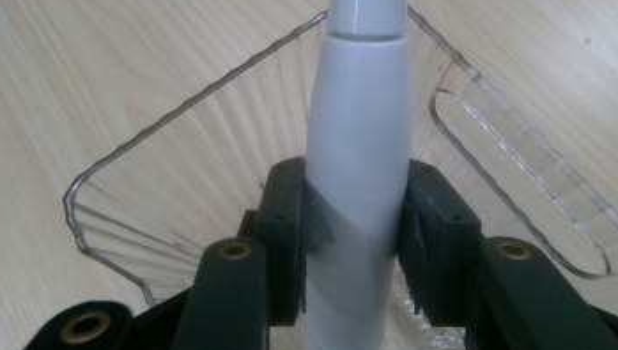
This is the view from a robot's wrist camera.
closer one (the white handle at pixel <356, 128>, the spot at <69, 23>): white handle at pixel <356, 128>
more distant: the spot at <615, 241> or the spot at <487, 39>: spot at <487, 39>
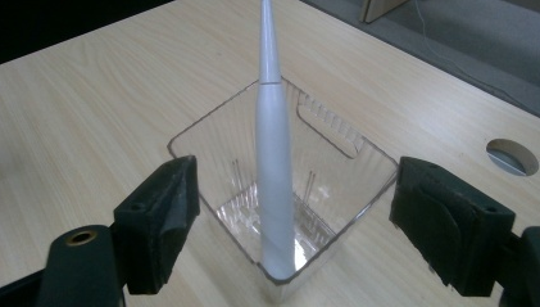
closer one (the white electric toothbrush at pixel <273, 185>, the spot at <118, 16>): white electric toothbrush at pixel <273, 185>
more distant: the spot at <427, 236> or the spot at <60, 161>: spot at <60, 161>
